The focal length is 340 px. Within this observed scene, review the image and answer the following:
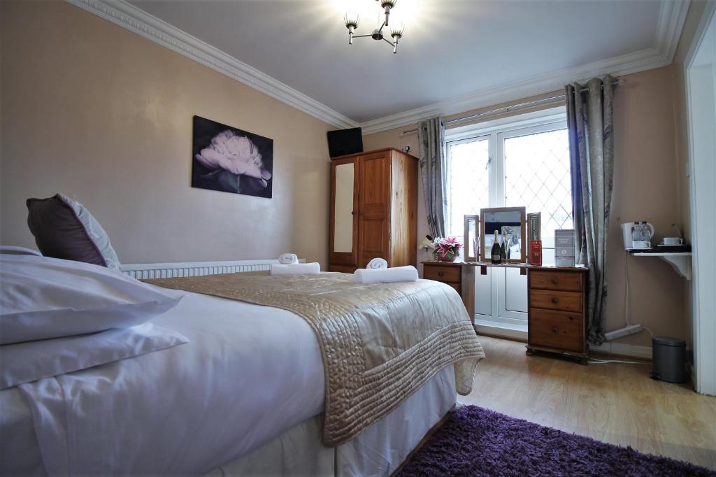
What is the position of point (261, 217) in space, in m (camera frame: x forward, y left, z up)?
(3.50, 1.00, 0.22)

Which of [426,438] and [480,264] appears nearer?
[426,438]

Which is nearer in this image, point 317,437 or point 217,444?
point 217,444

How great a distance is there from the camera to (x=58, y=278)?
24.1 inches

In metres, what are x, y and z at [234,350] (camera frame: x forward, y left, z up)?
(0.74, 0.27, -0.25)

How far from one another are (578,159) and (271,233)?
3078 mm

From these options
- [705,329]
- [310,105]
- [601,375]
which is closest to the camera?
[705,329]

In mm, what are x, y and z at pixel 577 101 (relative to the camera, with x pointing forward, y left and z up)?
(3121, -2036, 1276)

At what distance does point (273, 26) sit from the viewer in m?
2.66

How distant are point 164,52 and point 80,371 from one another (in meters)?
2.99

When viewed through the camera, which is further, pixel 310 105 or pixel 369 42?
pixel 310 105

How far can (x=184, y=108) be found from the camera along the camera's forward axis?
2.87 meters

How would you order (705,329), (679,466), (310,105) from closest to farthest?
1. (679,466)
2. (705,329)
3. (310,105)

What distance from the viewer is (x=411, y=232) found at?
416 cm

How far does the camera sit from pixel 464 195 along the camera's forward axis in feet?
13.3

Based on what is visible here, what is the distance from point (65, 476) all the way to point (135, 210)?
8.17 ft

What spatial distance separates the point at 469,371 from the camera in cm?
181

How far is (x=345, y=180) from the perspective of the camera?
4219mm

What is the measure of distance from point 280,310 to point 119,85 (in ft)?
8.24

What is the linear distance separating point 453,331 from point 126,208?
245 centimetres

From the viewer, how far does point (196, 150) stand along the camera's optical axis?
2930 millimetres

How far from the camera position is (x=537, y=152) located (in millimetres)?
3604

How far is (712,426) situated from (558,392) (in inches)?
27.5
